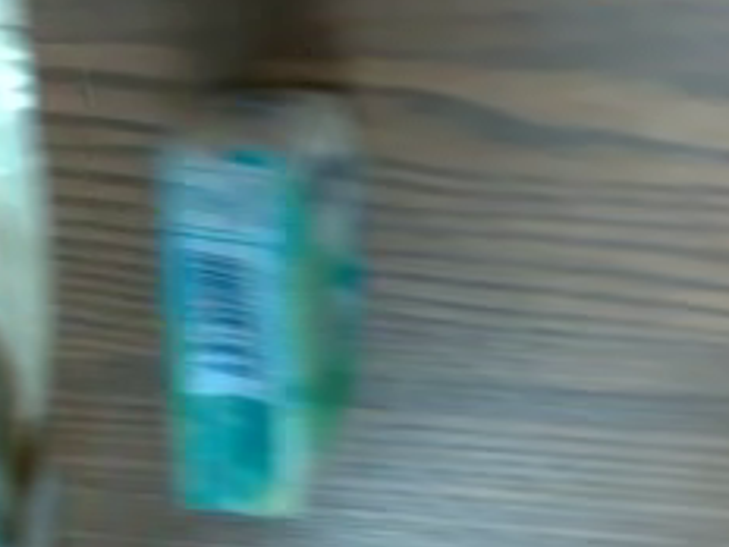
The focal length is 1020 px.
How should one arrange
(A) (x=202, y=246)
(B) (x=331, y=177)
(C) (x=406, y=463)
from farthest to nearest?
(C) (x=406, y=463) > (B) (x=331, y=177) > (A) (x=202, y=246)

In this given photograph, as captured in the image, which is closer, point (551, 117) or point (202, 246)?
point (202, 246)

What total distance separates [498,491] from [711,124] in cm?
10.1

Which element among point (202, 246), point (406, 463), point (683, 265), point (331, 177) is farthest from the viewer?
point (406, 463)

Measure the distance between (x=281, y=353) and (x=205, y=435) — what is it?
24 mm

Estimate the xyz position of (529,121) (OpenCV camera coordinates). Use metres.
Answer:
(0.035, -0.032, 0.219)

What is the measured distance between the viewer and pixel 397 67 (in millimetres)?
218

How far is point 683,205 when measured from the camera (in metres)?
0.223

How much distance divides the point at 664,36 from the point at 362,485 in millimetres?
126

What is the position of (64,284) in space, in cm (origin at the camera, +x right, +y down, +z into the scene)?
(-7.0, 0.3, 24.1)

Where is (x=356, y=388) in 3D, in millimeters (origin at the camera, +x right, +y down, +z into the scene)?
(-2, 28, 245)

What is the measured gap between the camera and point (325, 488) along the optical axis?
255mm

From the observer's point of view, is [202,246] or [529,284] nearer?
[202,246]

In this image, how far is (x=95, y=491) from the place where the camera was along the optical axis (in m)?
0.260

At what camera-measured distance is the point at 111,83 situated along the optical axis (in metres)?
0.224

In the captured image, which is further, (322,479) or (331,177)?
(322,479)

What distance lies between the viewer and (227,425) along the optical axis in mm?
192

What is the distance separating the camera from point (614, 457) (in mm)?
245

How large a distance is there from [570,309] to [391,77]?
0.216 feet

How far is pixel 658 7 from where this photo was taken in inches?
8.26

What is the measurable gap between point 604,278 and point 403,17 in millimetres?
72

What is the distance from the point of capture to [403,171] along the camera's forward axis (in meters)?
0.225
